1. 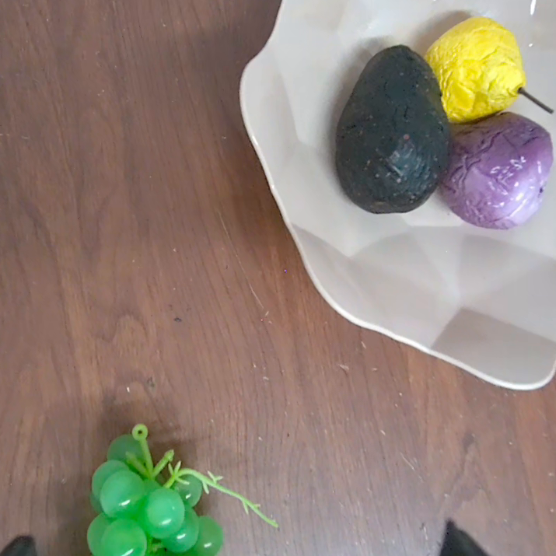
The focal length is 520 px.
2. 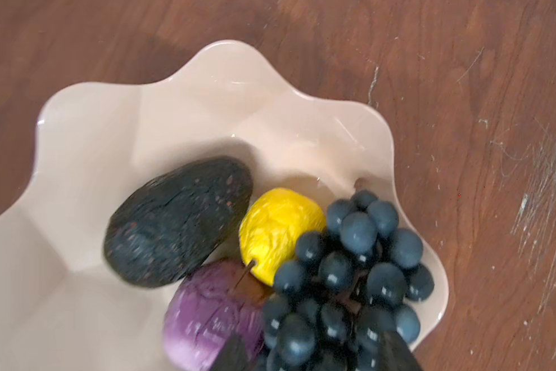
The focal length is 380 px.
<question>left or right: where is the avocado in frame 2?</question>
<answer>Left.</answer>
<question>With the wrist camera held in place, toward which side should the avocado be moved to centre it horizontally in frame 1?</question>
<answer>Left.</answer>
